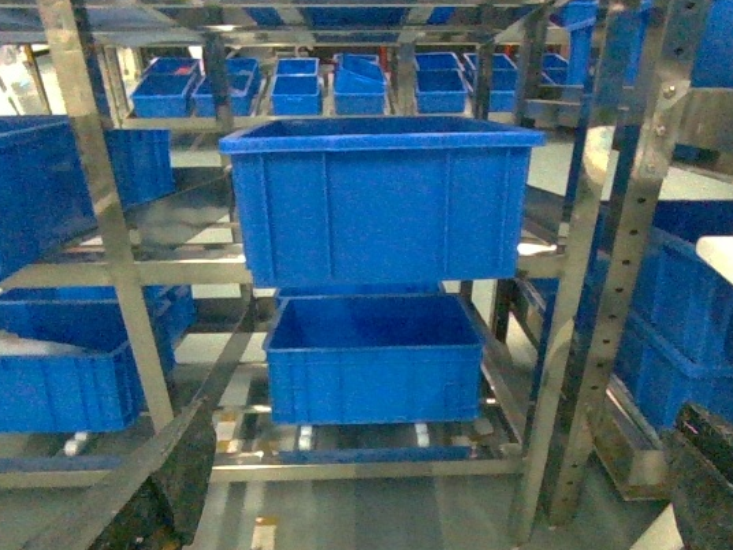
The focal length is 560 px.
Operator: Work out how far the point at 376,197 is from the camera's viewpoint.
Robot: About 24.7 inches.
Operator: Check: the point at 632,409 nearer than 20 inches to camera? Return a boolean.
Robot: False
Operator: Give me the range from the camera to the point at 561,506.
Robot: About 43.9 inches.
Operator: Distance of the point at 26,231 from the lens?
Robot: About 30.2 inches.
Operator: distance camera the point at 324,219
Robot: About 24.9 inches.
Operator: What is the depth value of the point at 291,524?
Robot: About 46.8 inches.
Operator: How far back from the lens is the point at 36,305?
Robot: About 50.4 inches.
